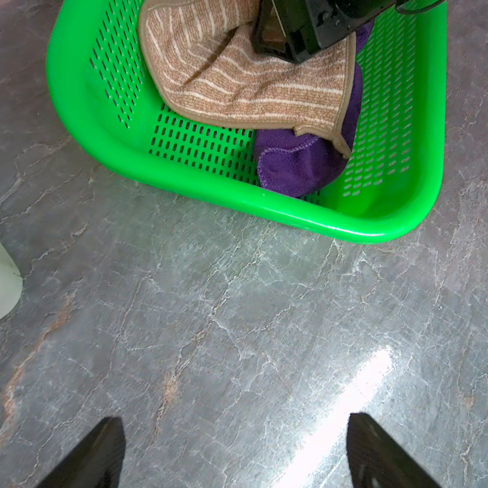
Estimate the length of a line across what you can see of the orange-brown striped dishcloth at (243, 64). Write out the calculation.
Physical size ~ 19.2 cm
Edge pixels: (140, 40), (351, 89)
Apparent size = sqrt((351 - 140)**2 + (89 - 40)**2) = 217 px
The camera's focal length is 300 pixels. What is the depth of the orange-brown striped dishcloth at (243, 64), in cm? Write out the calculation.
Depth = focal length * physical size / apparent size = 300 * 19.2 / 217 = 26.5 cm
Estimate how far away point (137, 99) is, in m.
0.26
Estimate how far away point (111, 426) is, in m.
0.09
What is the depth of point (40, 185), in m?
0.25
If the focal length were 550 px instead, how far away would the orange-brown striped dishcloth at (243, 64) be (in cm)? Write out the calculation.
Depth = focal length * physical size / apparent size = 550 * 19.2 / 217 = 48.7 cm
